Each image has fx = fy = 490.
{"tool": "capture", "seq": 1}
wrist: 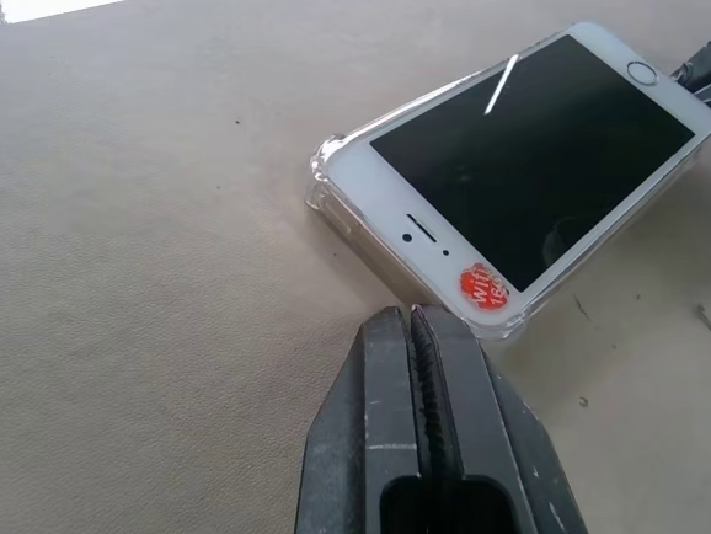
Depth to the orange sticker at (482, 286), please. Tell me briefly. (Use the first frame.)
The camera is 106 millimetres from the orange sticker at (482, 286).
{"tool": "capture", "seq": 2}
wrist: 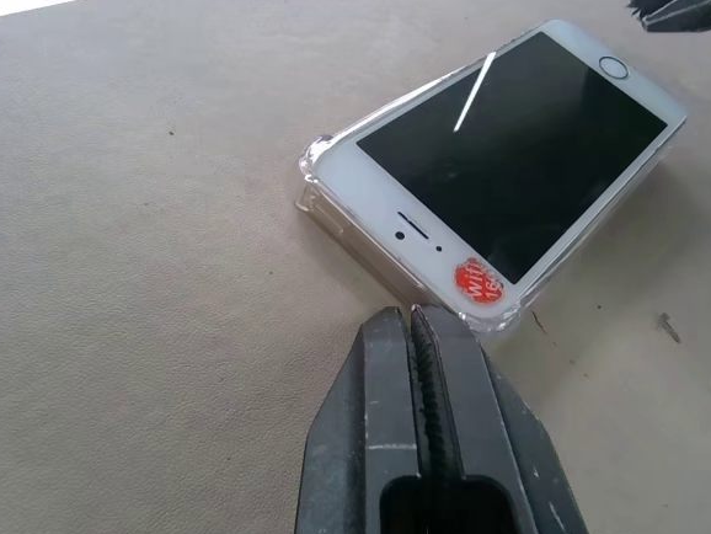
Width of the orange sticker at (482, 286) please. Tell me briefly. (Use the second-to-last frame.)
11 millimetres wide.
